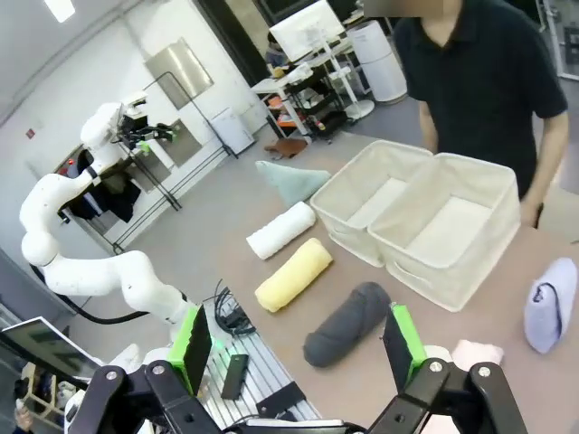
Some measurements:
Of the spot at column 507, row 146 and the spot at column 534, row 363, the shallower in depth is the spot at column 534, row 363.
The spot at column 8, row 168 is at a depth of 3.0 m.
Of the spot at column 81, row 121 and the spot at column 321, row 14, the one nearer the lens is the spot at column 321, row 14.
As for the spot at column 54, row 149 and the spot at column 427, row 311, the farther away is the spot at column 54, row 149.
